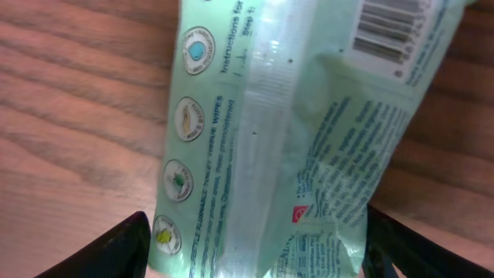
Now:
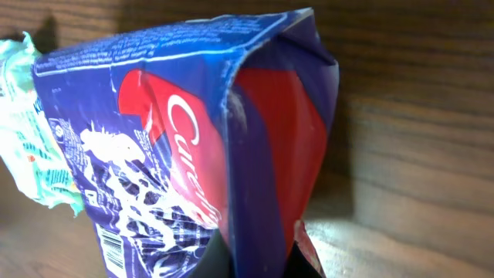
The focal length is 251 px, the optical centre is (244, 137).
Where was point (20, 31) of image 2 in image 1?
out of view
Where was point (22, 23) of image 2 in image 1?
out of view
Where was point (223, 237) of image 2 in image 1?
moved
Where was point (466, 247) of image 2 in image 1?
out of view
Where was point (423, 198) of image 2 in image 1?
out of view
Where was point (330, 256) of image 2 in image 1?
out of view
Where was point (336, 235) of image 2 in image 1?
out of view
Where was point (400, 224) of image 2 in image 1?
out of view
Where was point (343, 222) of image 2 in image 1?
out of view
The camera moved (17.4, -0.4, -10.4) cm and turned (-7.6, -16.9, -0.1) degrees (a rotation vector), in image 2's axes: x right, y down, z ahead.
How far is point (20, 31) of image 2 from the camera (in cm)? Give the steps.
In image 1: out of view, so can't triangulate
Depth by eye ≈ 17.0 cm
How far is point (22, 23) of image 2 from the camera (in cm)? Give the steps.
In image 1: out of view, so can't triangulate
Depth by eye ≈ 16.6 cm
